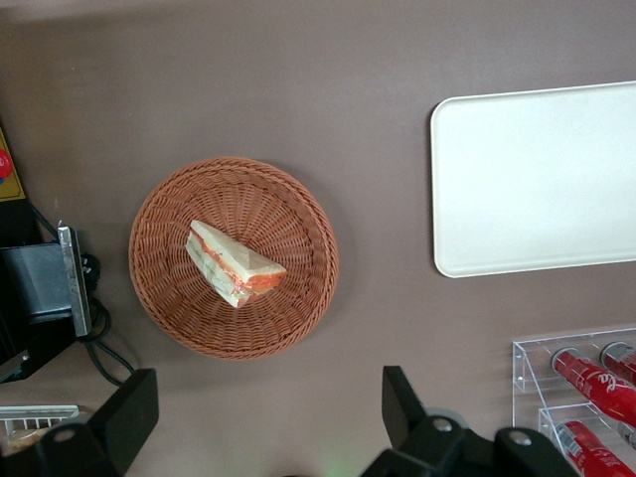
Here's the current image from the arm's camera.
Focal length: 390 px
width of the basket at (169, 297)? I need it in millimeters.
293 millimeters
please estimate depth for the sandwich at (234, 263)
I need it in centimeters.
48.4 centimeters
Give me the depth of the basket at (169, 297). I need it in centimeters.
58.0 centimeters
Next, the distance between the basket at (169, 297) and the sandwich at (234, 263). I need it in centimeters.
16.3 centimeters
